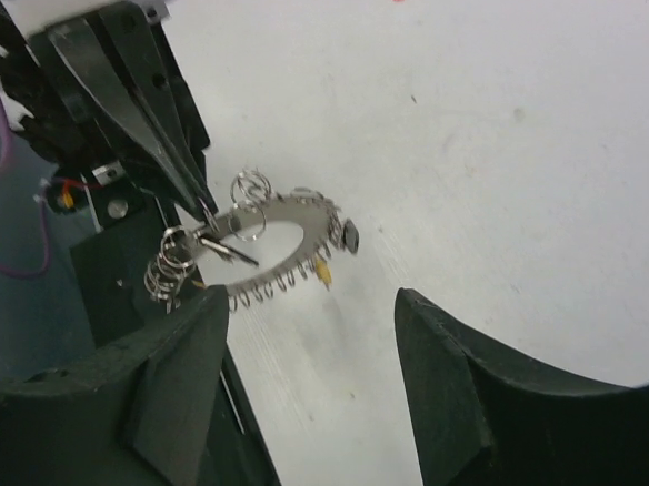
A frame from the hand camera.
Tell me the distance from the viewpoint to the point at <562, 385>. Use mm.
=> 65 mm
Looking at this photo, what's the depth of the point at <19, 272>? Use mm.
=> 597 mm
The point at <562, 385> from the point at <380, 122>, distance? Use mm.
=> 533 mm
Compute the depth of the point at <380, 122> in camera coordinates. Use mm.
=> 566 mm
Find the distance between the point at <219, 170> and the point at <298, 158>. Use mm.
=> 110 mm
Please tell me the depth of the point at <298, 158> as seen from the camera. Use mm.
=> 572 mm
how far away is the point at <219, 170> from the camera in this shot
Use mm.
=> 590 mm
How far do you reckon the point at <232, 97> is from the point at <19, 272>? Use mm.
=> 386 mm
